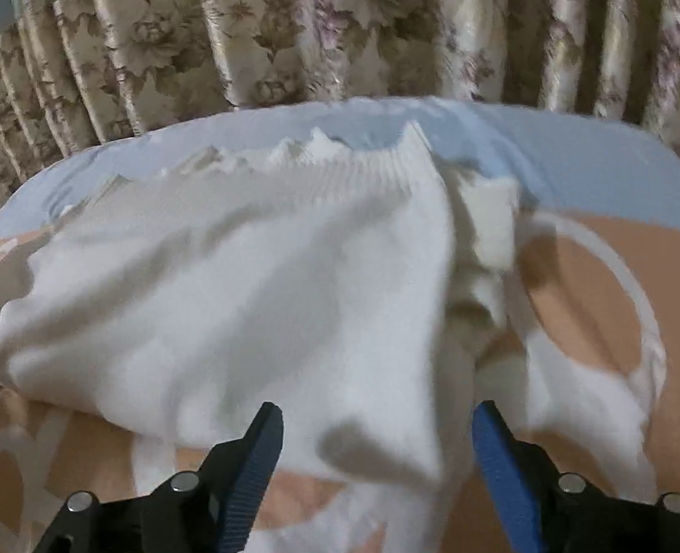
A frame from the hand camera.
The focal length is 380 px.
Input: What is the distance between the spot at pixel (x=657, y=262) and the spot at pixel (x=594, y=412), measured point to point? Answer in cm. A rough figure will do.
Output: Just about 14 centimetres.
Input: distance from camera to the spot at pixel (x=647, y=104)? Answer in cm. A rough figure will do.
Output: I'd estimate 42 centimetres.
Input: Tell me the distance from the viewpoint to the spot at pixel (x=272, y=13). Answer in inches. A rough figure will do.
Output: 22 inches, roughly.
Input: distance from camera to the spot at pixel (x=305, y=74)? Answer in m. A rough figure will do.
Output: Somewhere near 0.66 metres.
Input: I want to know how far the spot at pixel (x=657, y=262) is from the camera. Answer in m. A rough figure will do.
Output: That's 0.19 metres.
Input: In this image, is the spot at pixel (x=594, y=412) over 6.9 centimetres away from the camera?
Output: yes
